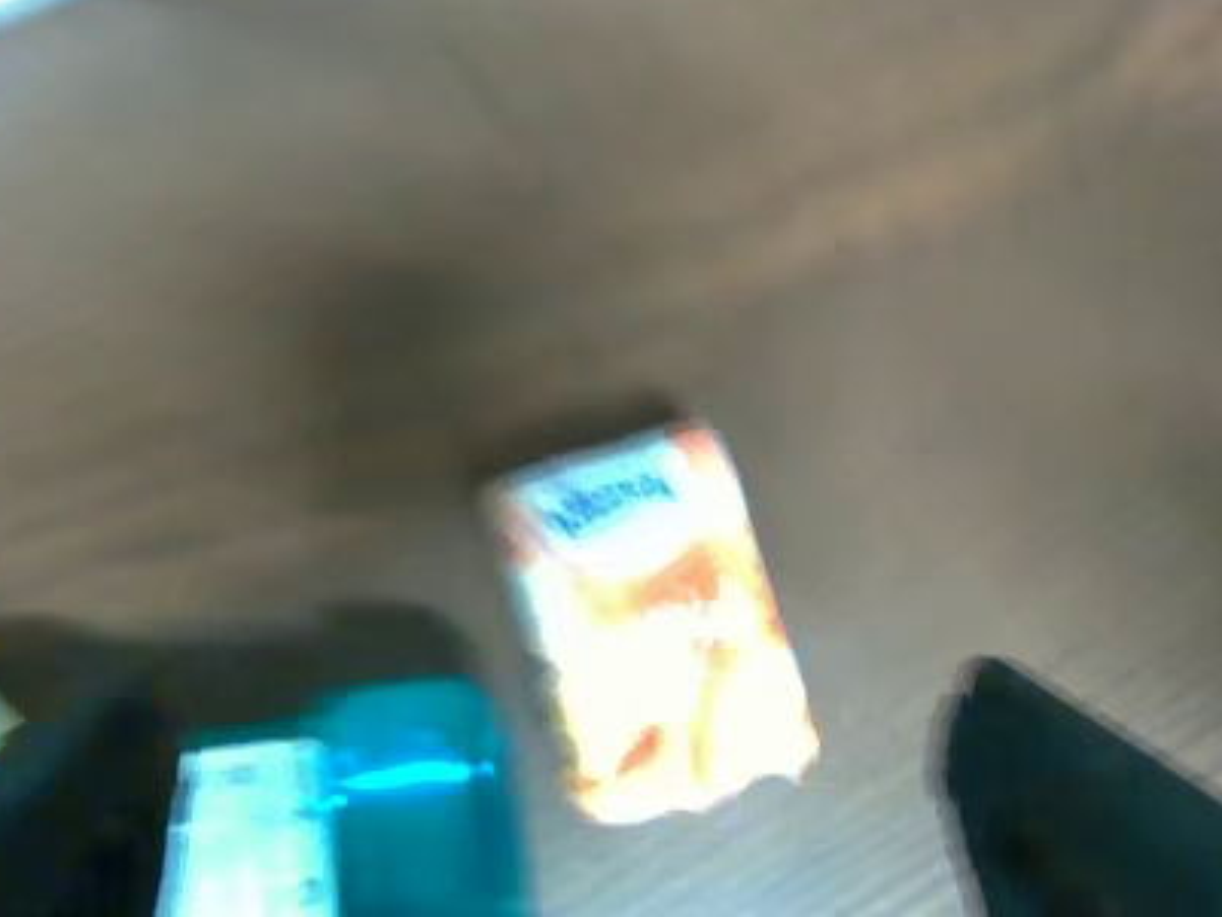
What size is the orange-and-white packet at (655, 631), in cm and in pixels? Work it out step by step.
Real size ≈ 7.7 cm
Edges: (602, 448), (706, 805)
Size in the image = √((706 − 602)² + (805 − 448)²) = 372 px
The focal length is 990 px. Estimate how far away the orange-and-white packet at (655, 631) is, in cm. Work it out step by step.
Depth = focal length × real size / size in the image = 990 × 7.7 / 372 = 20.5 cm
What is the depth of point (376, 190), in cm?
26.8
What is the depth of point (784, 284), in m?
0.261
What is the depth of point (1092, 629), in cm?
23.5
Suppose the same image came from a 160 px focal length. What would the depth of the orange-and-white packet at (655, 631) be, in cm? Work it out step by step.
Depth = focal length × real size / size in the image = 160 × 7.7 / 372 = 3.3 cm
